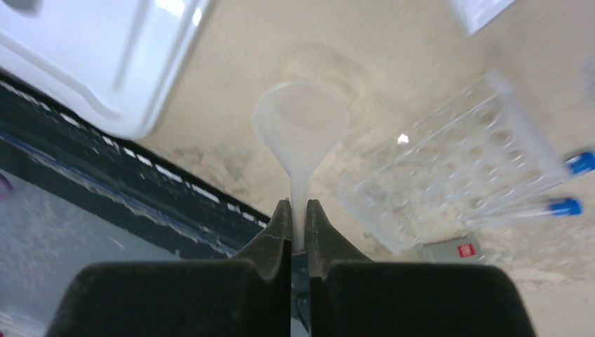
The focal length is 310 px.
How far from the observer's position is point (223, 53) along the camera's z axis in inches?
8.47

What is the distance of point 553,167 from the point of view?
0.23 meters

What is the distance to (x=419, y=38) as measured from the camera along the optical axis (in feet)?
0.62

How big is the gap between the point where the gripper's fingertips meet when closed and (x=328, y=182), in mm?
121

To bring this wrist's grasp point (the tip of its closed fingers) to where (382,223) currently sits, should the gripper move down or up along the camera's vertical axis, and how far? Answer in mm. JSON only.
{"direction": "down", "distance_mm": 32}

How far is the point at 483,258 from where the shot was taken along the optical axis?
0.856ft

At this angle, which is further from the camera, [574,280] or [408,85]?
[574,280]

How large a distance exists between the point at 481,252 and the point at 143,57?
0.31 m

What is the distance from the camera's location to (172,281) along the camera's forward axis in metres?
0.03

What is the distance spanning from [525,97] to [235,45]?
20.0 centimetres

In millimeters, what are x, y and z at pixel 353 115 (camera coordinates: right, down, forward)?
(38, -43, 228)

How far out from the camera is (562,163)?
8.81 inches

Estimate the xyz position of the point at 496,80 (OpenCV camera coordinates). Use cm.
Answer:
(12.6, -6.1, 19.7)

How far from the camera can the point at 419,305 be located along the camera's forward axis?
1.24 inches

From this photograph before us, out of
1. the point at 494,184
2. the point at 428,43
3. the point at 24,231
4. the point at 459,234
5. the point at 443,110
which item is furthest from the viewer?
the point at 24,231

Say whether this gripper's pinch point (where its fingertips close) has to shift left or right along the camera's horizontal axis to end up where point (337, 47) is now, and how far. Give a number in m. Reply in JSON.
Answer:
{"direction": "right", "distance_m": 0.024}

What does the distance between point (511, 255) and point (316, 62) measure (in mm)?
254

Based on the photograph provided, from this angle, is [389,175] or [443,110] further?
[389,175]

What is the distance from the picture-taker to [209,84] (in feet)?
0.76

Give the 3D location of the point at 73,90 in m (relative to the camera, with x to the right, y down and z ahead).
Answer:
(-0.179, -0.064, 0.234)

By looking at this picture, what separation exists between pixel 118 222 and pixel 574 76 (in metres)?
0.41

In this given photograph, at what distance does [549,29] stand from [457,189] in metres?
0.12

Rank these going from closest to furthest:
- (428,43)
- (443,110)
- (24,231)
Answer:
(428,43) < (443,110) < (24,231)

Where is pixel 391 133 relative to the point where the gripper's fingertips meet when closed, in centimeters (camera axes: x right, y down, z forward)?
(6.9, -4.6, 8.1)

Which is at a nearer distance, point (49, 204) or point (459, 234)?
point (459, 234)

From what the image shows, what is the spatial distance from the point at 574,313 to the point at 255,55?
1.337 ft

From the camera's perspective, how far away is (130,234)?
343mm
